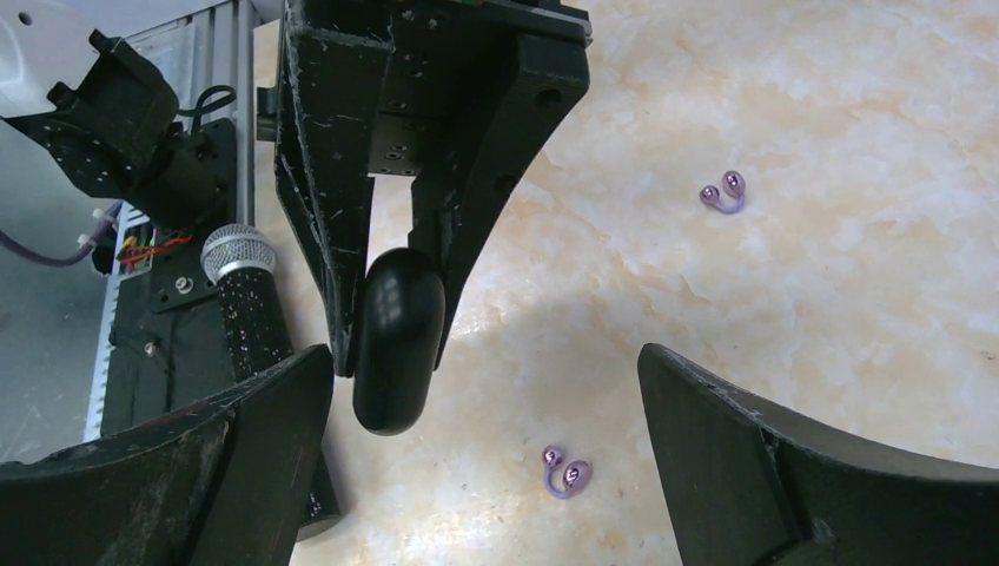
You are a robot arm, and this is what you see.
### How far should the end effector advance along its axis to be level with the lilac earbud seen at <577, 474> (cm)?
2.2

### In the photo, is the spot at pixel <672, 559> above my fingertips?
no

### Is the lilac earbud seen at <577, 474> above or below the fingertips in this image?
below

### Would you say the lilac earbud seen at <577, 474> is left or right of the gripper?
right

